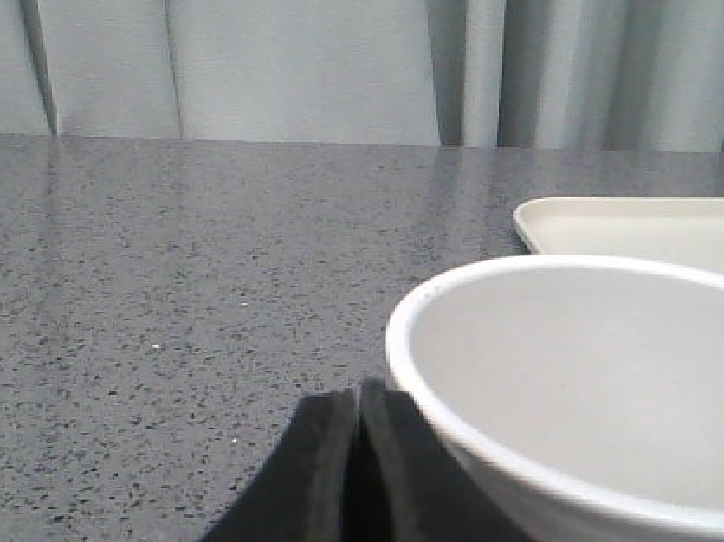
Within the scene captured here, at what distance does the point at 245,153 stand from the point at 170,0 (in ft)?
0.37

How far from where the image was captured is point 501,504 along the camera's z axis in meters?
0.14

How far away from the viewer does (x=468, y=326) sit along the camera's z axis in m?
0.18

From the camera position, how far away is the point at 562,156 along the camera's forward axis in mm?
608

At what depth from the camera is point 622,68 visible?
25.20 inches

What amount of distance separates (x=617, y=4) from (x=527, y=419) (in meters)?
0.50

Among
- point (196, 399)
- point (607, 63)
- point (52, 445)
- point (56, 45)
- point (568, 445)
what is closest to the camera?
point (568, 445)

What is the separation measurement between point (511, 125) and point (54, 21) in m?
0.33

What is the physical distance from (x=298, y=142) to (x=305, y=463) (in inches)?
20.91

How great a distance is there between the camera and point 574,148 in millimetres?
645

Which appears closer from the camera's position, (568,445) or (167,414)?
(568,445)

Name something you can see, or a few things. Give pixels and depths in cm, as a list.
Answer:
- white mug (667, 464): 18.5 cm

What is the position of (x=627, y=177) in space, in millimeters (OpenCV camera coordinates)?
(177, -62, 567)

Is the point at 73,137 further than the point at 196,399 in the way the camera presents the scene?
Yes

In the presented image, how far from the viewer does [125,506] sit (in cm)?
24.1

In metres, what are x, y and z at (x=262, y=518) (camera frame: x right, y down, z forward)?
(-0.010, 0.024, 0.083)

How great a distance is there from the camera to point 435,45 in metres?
0.60

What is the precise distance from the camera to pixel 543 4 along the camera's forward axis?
0.61 meters
